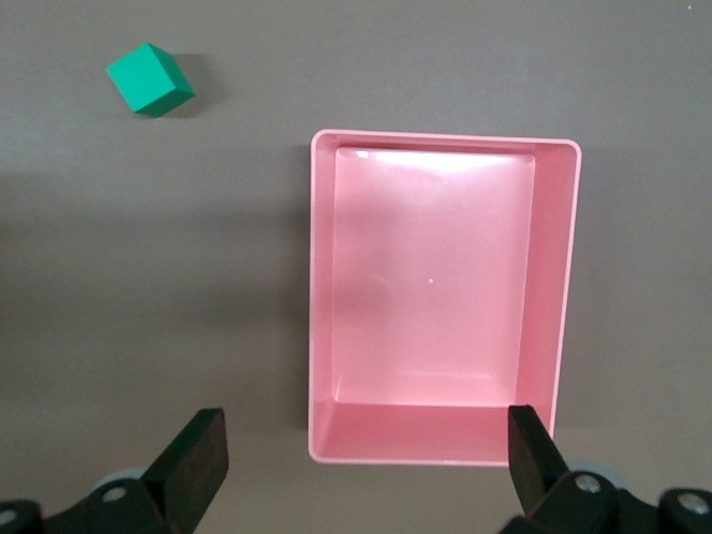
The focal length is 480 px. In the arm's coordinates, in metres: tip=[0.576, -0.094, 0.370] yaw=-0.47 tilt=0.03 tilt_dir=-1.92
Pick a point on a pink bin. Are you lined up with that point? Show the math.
Pink bin: at (326, 310)
Spot straight below the gripper: (384, 242)
Gap right in the image ≈ -0.063 m
Gap up in the image ≈ -0.067 m
Image right, in the arm's axes = (cos(yaw), sin(yaw)) = (cos(-0.47), sin(-0.47)) = (0.892, -0.453)
Image up, in the arm's axes = (-sin(yaw), cos(yaw)) = (0.453, 0.892)
Move = gap right · image right + gap up · image up = -0.063 · (0.892, -0.453) + (-0.067) · (0.453, 0.892) = (-0.087, -0.031) m
New position = tip + move = (0.576, -0.094) + (-0.087, -0.031) = (0.489, -0.125) m
Length of the move = √((-0.087)² + (-0.031)²) = 0.092 m
Lined up (within 0.02 m)? 0.092 ≥ 0.02, so no
